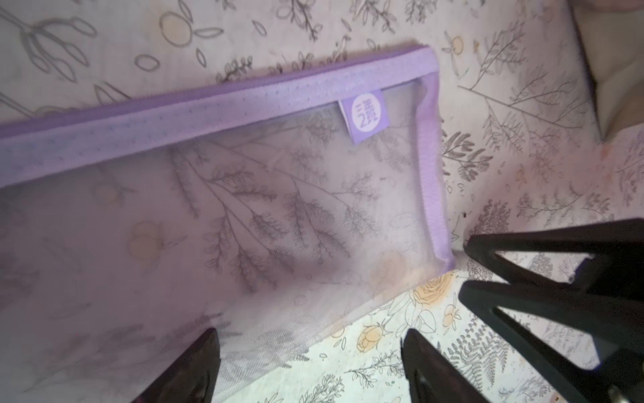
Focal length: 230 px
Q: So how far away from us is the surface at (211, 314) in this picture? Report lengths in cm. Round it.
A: roughly 9 cm
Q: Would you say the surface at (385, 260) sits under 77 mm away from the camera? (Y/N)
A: N
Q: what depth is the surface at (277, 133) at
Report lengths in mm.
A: roughly 91 mm
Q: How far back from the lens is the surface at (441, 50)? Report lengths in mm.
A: roughly 116 mm
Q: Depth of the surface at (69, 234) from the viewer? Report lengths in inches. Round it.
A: roughly 3 in
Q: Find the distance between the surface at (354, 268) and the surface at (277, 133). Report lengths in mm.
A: roughly 74 mm
